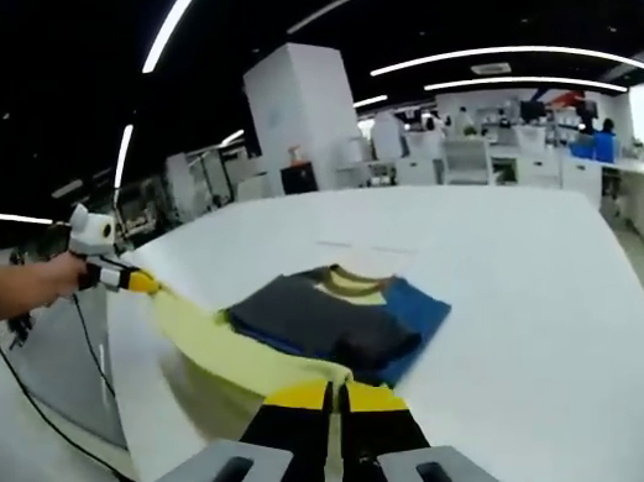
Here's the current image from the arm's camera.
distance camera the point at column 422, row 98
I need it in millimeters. 5345 mm.
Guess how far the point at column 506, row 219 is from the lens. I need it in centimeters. 51.3 cm.
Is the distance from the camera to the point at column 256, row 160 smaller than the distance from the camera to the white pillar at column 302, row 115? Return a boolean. False
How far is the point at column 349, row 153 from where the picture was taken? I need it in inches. 108.9 in.
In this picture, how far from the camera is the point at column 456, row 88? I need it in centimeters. 503.1 cm.
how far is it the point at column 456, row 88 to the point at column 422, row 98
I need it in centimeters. 98.1 cm.
